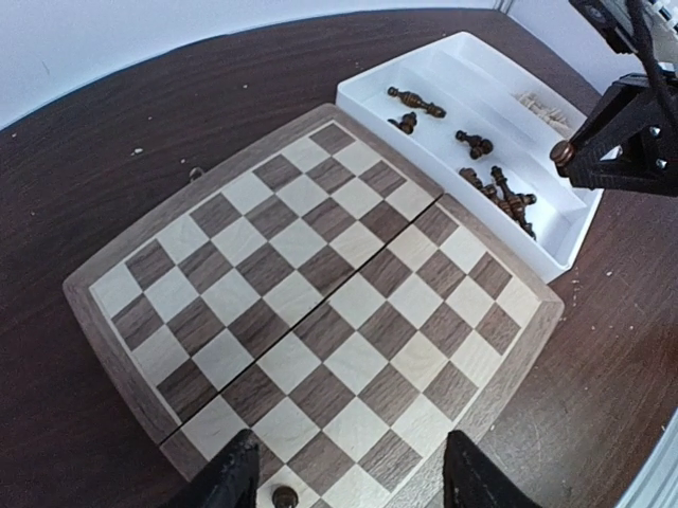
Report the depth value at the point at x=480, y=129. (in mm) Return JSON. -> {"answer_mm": 346}
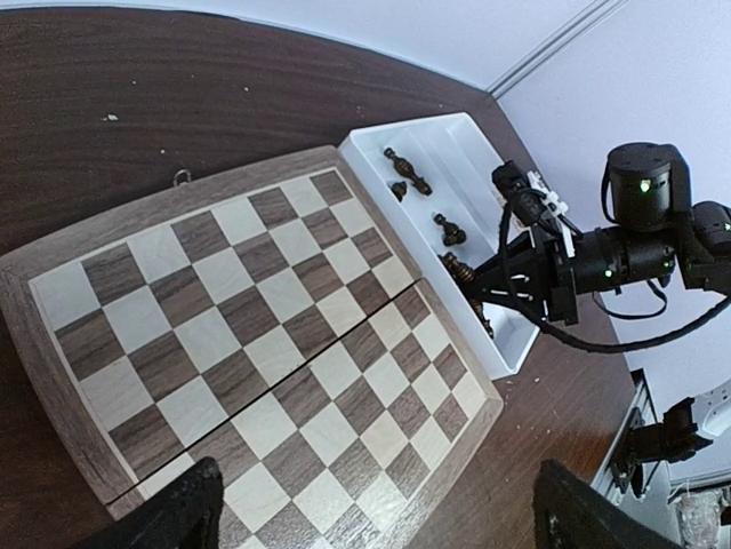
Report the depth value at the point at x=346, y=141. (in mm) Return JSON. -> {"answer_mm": 329}
